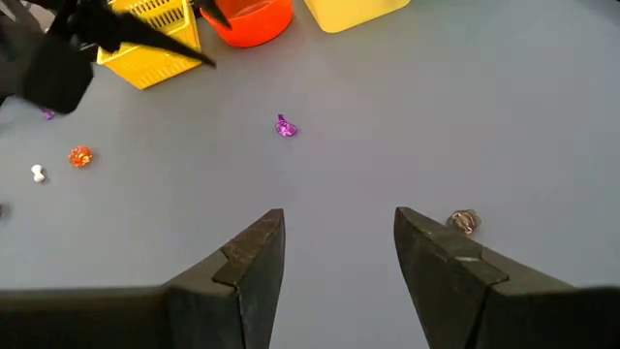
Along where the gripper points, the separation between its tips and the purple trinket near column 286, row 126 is 7.9 inches.
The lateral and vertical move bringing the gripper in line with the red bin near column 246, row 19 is 3.2 inches left and 3.7 inches up.
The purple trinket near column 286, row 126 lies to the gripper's left.
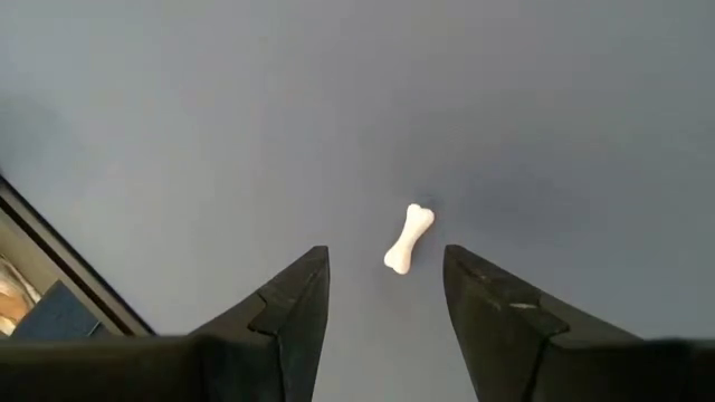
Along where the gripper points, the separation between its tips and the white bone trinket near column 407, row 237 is 1.0 inches.
